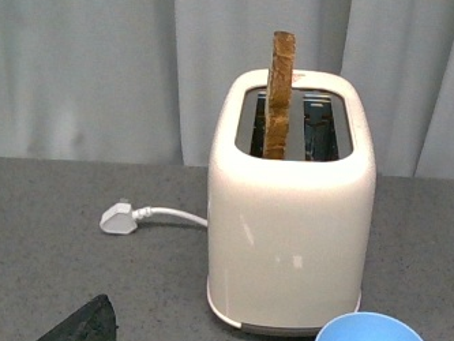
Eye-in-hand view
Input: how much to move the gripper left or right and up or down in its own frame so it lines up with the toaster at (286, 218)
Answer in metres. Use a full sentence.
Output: In the gripper's own frame, pointing the fingers straight at the toaster at (286, 218) calls for a shift of 0.011m left and 0.130m down.
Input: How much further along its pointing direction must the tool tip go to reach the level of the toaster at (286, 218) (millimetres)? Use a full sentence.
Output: The axial distance from the jaws to the toaster at (286, 218) is 259mm.
